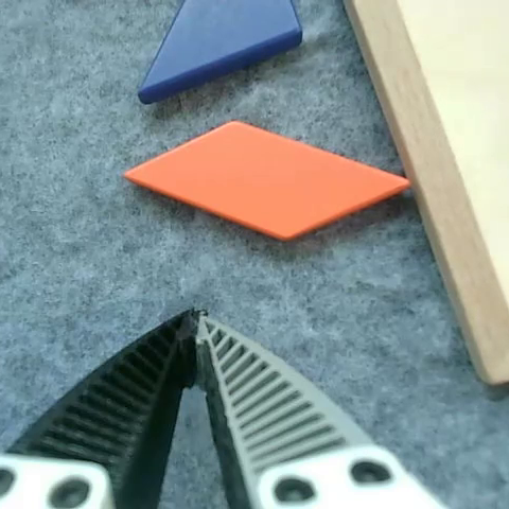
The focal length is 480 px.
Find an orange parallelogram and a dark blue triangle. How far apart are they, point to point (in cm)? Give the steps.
Orange parallelogram: at (265, 180), depth ≈ 12.3 cm
Dark blue triangle: at (215, 37), depth ≈ 12.8 cm
Difference in the image plane ≈ 4.1 cm
Depth difference = 12.8 − 12.3 = 0.5 cm
Distance = √(difference in the image plane² + depth difference²) = √(4.1² + 0.5²) = 4.1 cm
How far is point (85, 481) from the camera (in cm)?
7.1
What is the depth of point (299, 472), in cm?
7.1
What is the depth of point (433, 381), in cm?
12.4
